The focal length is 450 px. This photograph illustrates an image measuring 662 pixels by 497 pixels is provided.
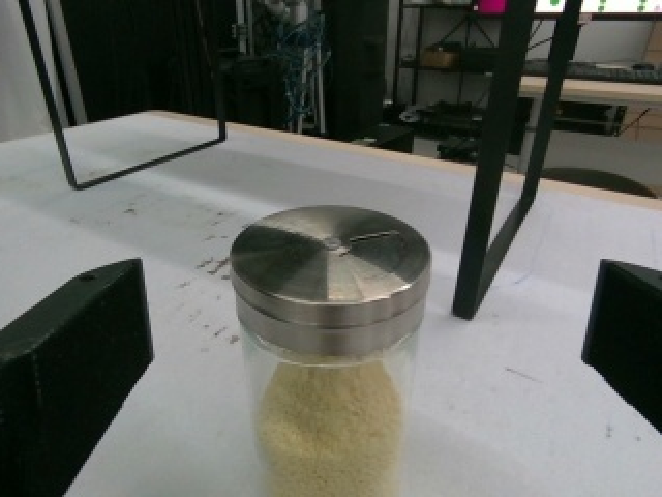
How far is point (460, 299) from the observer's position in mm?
244

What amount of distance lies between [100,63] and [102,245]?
1.866m

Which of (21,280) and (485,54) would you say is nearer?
(21,280)

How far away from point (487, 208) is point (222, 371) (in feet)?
0.482

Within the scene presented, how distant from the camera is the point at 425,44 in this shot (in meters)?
3.179

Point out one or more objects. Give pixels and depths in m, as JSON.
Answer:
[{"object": "upright jar", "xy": [329, 342], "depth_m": 0.097}]

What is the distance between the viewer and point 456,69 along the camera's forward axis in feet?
9.374

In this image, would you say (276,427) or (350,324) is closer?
(350,324)

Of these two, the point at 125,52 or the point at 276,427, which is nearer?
the point at 276,427

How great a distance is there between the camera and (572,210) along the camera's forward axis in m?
0.382

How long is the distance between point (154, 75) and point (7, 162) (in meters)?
1.763

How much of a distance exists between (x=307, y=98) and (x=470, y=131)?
111.7 cm

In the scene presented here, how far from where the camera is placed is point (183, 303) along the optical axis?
0.259 metres

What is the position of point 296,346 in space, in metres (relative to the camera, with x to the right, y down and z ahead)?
(-0.008, 0.022, 0.100)

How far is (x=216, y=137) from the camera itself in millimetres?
568

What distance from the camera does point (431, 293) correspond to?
0.271 metres

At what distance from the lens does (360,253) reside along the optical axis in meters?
0.108

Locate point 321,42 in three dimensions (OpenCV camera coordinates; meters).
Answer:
(-0.051, -1.086, 2.363)
